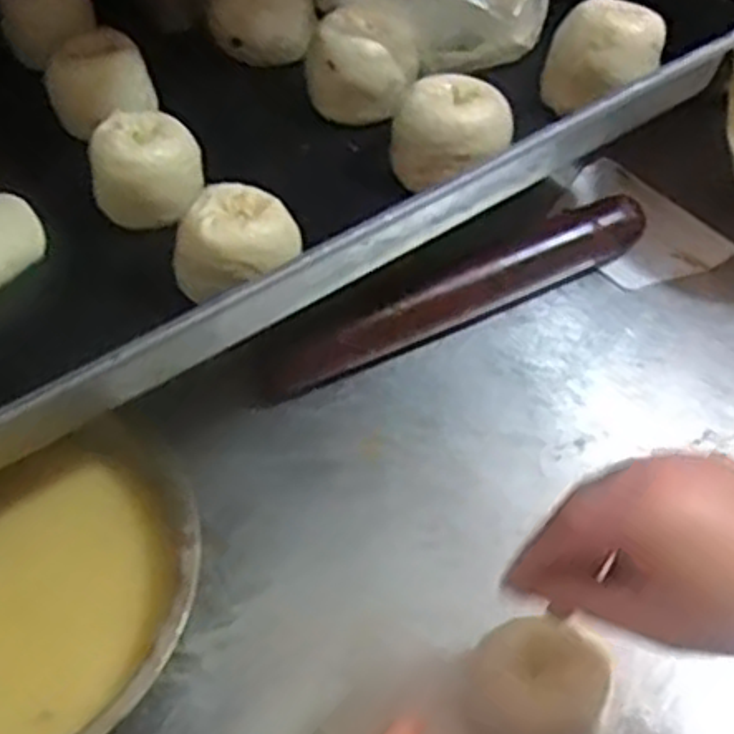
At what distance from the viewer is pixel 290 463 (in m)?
0.568

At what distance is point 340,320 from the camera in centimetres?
62.8

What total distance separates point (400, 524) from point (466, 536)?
0.037 metres

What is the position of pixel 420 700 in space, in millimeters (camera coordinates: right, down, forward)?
(26, 165, 477)

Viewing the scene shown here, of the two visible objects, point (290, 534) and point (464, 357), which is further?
point (464, 357)

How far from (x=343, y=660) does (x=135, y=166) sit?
0.282 metres

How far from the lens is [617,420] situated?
0.585 meters

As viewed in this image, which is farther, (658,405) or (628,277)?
(628,277)

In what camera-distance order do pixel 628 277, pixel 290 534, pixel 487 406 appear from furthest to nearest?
1. pixel 628 277
2. pixel 487 406
3. pixel 290 534

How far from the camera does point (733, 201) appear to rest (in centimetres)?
68.2

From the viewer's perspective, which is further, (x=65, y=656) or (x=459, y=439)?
(x=459, y=439)

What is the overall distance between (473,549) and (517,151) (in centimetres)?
21.2

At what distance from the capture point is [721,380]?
23.79 inches

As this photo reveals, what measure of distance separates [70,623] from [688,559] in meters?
0.290

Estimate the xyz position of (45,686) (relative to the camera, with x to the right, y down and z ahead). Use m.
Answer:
(-0.150, 0.149, 0.446)

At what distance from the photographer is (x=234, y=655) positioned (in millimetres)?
503

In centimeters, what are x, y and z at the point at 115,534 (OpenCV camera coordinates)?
(-13.0, 8.6, 49.8)

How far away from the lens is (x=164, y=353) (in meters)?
0.475

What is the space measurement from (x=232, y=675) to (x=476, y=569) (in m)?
0.140

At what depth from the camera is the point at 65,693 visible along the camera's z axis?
44.3 centimetres

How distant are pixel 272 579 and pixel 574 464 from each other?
184 millimetres

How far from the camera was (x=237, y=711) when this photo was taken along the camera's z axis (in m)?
0.483

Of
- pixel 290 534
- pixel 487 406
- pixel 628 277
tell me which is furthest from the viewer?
pixel 628 277
